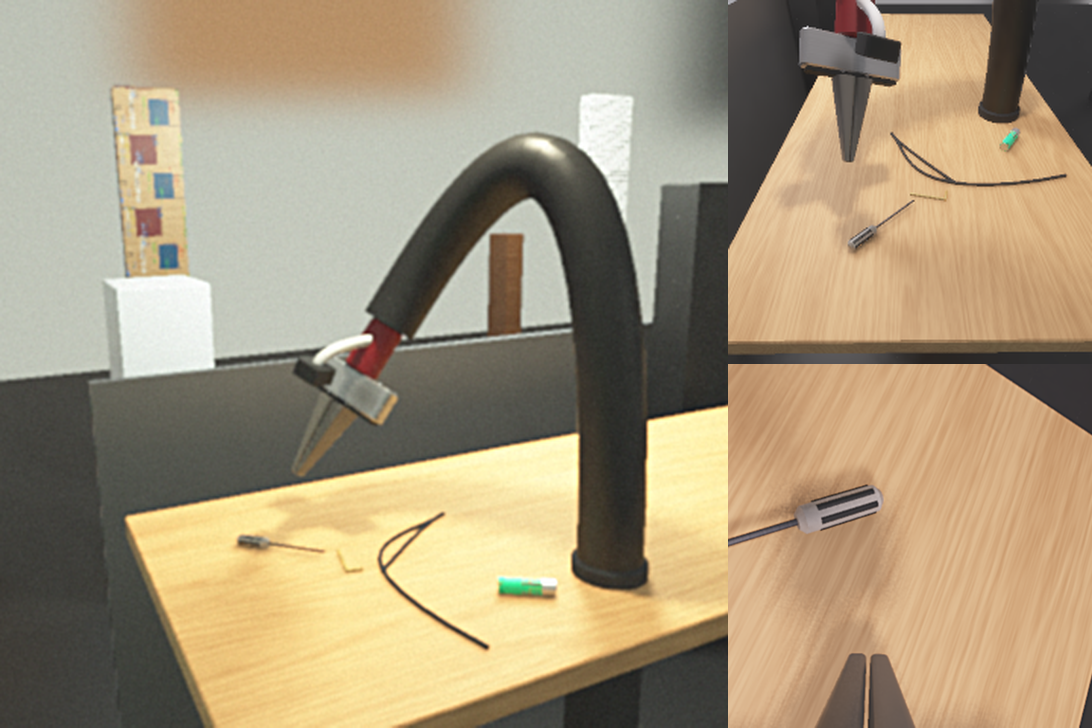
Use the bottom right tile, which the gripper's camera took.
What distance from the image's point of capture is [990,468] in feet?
0.900

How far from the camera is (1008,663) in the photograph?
0.255 m

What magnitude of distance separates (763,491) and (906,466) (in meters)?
0.080

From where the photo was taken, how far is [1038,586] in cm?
27.3

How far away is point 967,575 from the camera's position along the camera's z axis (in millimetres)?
254

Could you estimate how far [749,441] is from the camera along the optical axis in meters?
0.219

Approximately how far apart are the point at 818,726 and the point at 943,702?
149 mm

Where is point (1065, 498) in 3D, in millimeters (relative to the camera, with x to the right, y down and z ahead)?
(98, -30, 293)

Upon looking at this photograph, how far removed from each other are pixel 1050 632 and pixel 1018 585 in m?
0.034

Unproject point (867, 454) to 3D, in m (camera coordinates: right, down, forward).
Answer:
(-0.024, -0.050, 0.243)

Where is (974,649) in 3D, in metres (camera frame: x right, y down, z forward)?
(0.035, 0.057, 0.248)

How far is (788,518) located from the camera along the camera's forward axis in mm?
220

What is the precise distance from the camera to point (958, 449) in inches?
10.53

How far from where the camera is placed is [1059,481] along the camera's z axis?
0.294m

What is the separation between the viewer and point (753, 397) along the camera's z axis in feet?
0.733
